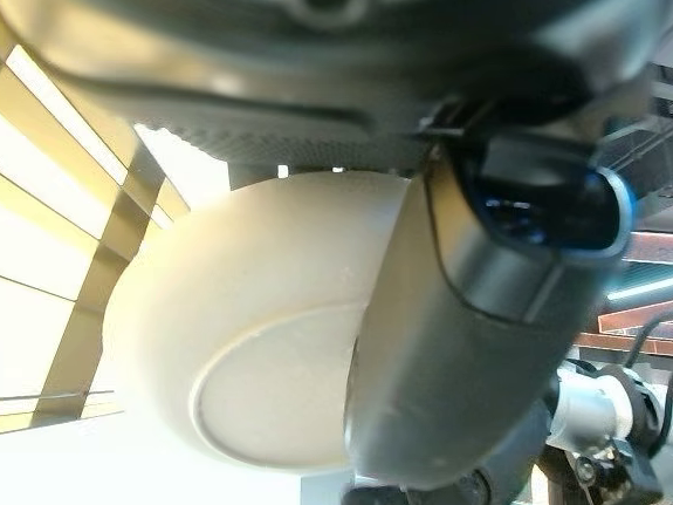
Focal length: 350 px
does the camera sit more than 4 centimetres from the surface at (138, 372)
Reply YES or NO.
YES

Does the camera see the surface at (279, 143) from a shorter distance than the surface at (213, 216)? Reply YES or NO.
YES

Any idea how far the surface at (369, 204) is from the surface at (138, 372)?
8.1 centimetres

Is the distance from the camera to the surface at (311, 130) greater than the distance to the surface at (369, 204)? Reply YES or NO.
NO

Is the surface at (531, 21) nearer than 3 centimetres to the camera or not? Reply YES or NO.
NO

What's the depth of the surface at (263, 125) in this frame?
6.9 centimetres

